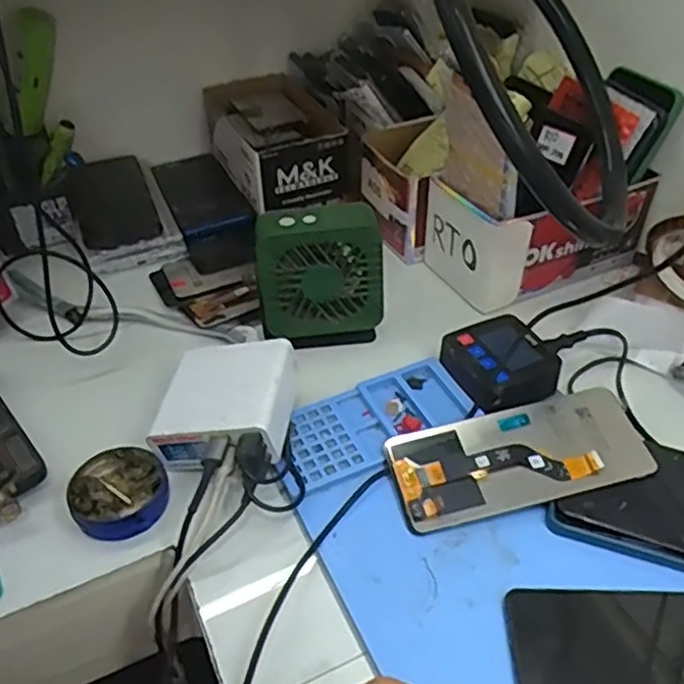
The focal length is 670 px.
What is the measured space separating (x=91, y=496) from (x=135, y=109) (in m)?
0.45

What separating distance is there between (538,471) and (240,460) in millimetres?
191

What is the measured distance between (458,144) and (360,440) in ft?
0.83

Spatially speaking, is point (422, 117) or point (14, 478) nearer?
point (14, 478)

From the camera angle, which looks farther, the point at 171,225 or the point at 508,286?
the point at 171,225

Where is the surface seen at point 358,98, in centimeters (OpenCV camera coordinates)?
(1.6, -23.4, 64.9)

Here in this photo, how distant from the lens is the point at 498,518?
423mm

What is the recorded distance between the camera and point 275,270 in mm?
503

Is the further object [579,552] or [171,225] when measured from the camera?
[171,225]

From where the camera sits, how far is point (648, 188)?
58.9cm

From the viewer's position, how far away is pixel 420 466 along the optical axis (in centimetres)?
44.3

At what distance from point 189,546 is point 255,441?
7.3cm

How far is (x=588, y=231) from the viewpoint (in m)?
0.46

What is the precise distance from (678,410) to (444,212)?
24.8cm

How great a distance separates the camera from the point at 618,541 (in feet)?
1.36

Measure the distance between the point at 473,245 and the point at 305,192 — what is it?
0.19m

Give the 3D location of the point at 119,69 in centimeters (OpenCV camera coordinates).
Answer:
(-21.3, -26.0, 64.6)

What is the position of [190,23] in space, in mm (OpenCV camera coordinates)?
(-151, -316, 671)

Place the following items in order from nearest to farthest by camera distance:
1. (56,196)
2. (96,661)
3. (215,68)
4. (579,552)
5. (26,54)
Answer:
(579,552) < (96,661) < (26,54) < (56,196) < (215,68)

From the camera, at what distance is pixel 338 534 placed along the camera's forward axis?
419 millimetres

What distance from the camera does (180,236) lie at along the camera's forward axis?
25.55 inches

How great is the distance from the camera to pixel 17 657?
1.368 ft

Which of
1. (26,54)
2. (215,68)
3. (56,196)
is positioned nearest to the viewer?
(26,54)
